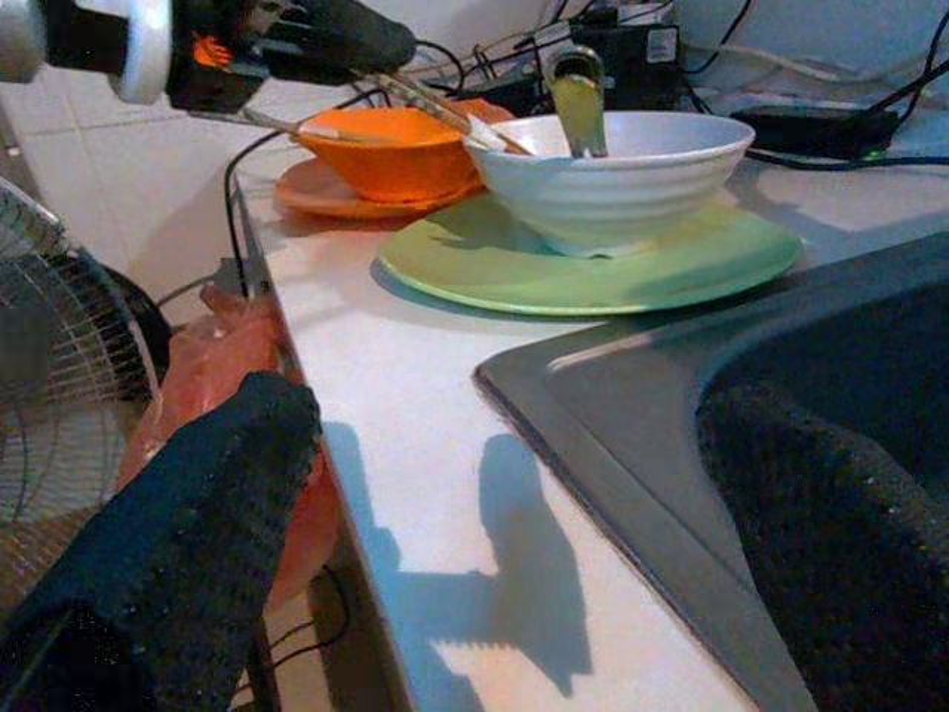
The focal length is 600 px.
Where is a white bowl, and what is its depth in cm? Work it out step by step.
Location: (587, 206)
Edge pixels: (491, 190), (729, 177)
Apparent size = √((729 - 491)² + (190 - 177)²) = 238 px
Real size ≈ 12.2 cm
Distance = focal length × real size / apparent size = 600 × 12.2 / 238 = 30.8 cm
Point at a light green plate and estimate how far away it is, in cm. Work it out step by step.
Location: (469, 255)
Edge pixels: (381, 251), (790, 264)
Apparent size = √((790 - 381)² + (264 - 251)²) = 409 px
Real size ≈ 21.8 cm
Distance = focal length × real size / apparent size = 600 × 21.8 / 409 = 32.0 cm
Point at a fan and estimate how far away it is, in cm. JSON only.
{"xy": [77, 371], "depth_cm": 49.1}
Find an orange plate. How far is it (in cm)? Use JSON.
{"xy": [312, 189], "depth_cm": 50.1}
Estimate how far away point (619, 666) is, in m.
0.13
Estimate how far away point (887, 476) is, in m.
0.07
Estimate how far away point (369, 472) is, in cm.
20.7
